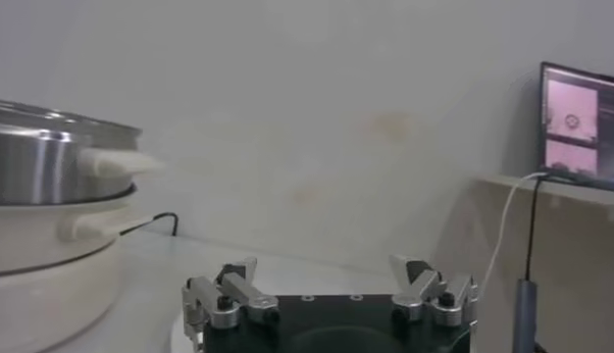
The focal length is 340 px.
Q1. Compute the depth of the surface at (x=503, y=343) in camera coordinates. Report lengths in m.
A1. Looks like 0.695 metres.

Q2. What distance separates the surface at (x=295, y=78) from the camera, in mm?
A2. That's 684 millimetres.

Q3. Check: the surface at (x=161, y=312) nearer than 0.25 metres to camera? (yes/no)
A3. No.

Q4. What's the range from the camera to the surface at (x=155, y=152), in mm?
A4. The surface at (x=155, y=152) sits about 688 millimetres away.

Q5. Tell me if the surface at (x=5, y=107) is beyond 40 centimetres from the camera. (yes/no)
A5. No.

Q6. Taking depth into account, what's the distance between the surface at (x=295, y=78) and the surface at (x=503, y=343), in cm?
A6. roughly 70.2 centimetres

